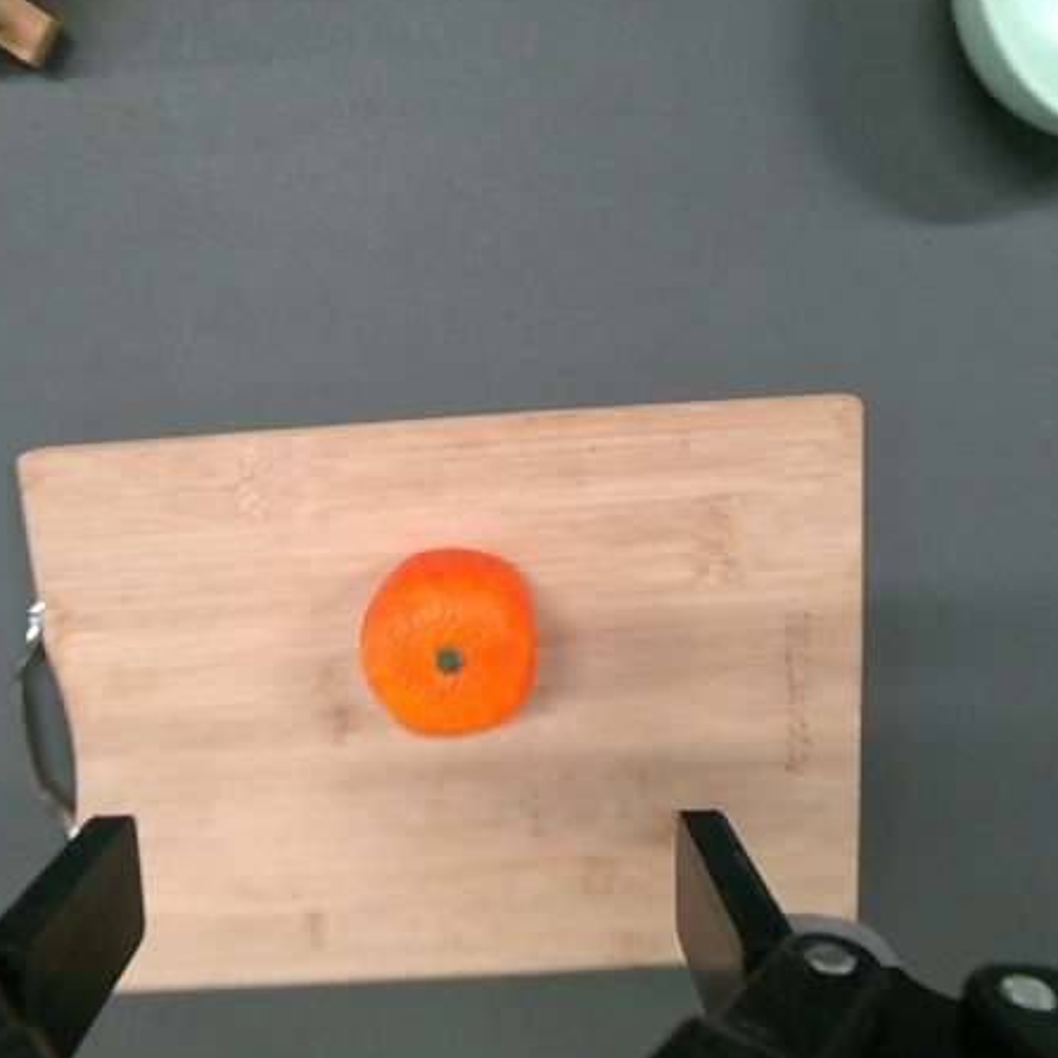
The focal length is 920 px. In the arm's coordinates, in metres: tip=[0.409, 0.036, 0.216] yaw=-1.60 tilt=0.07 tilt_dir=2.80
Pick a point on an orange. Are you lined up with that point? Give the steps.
Orange: pixel (449, 622)
Going straight down, the gripper lands at: (448, 641)
Offset right in the picture: about 0.001 m
Offset up in the picture: about 0.006 m
Picture right, in the arm's axes = (cos(yaw), sin(yaw)) = (cos(-1.60), sin(-1.60)) = (-0.029, -1.000)
Picture up, in the arm's axes = (-sin(yaw), cos(yaw)) = (1.000, -0.029)
Move = offset right * picture right + offset up * picture up = 0.001 * (-0.029, -1.000) + 0.006 * (1.000, -0.029) = (0.006, -0.001) m
Target = tip + move = (0.409, 0.036) + (0.006, -0.001) = (0.415, 0.035) m
Length of the move = sqrt(0.006^2 + (-0.001)^2) = 0.006 m
Lined up (within 0.02 m)? 0.006 < 0.02, so yes
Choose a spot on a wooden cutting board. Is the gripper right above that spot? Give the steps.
Wooden cutting board: pixel (323, 845)
Going straight down, the gripper lands at: (448, 641)
Offset right in the picture: about -0.057 m
Offset up in the picture: about -0.106 m
Picture right, in the arm's axes = (cos(yaw), sin(yaw)) = (cos(-1.60), sin(-1.60)) = (-0.029, -1.000)
Picture up, in the arm's axes = (-sin(yaw), cos(yaw)) = (1.000, -0.029)
Move = offset right * picture right + offset up * picture up = -0.057 * (-0.029, -1.000) + (-0.106) * (1.000, -0.029) = (-0.104, 0.060) m
Target = tip + move = (0.409, 0.036) + (-0.104, 0.060) = (0.305, 0.096) m
Length of the move = sqrt((-0.104)^2 + 0.060^2) = 0.120 m
Lined up (within 0.02 m)? 0.120 >= 0.02, so no
